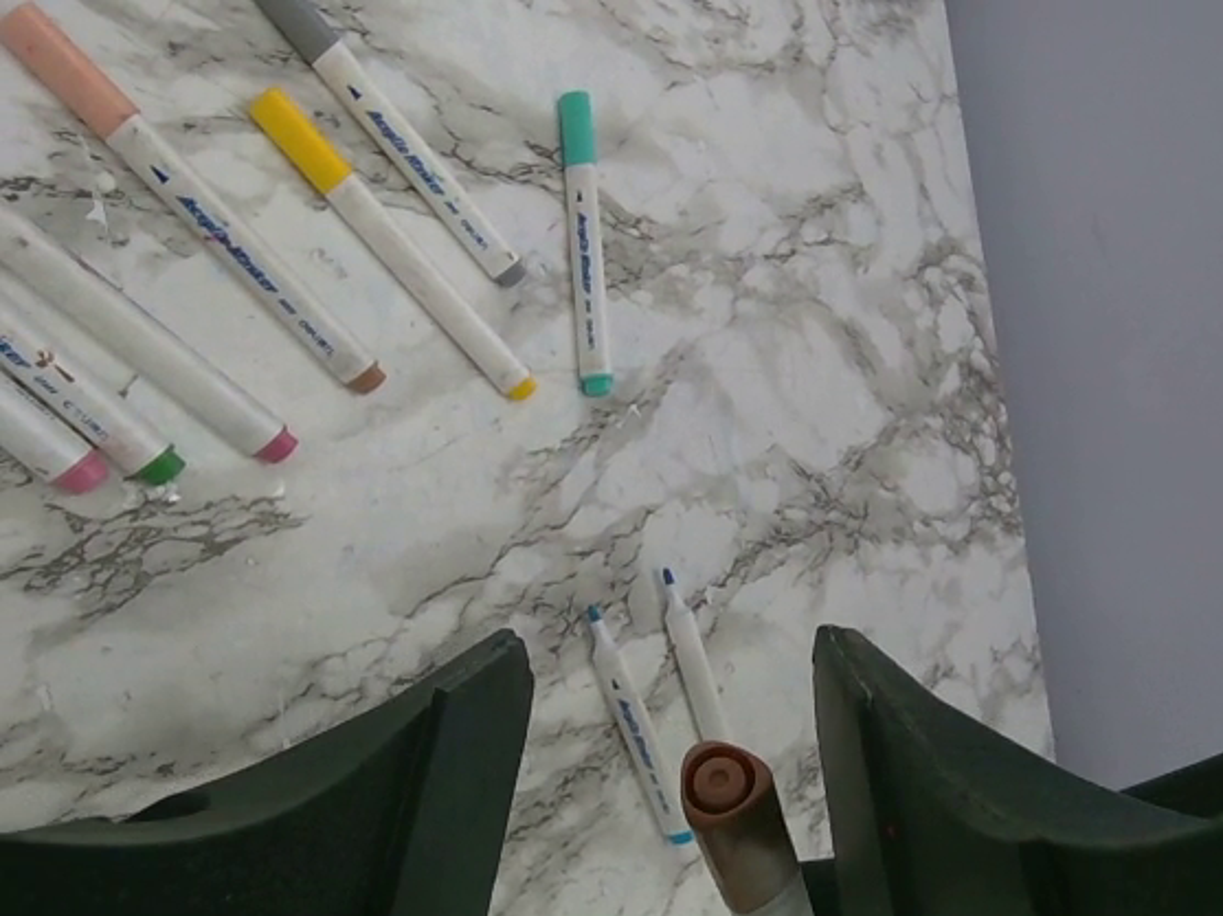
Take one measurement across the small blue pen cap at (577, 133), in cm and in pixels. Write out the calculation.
True size ≈ 2.9 cm
Endpoints: (573, 93), (581, 163)
Size in pixels = √((581 − 573)² + (163 − 93)²) = 70 px
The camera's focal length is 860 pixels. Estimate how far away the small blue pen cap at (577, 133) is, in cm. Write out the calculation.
Distance = focal length × true size / size in pixels = 860 × 2.9 / 70 = 35.6 cm
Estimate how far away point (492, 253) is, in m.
0.311
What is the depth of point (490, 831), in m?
0.119
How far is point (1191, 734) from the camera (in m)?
0.662
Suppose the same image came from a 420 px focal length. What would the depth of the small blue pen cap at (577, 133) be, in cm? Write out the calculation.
Distance = focal length × true size / size in pixels = 420 × 2.9 / 70 = 17.4 cm
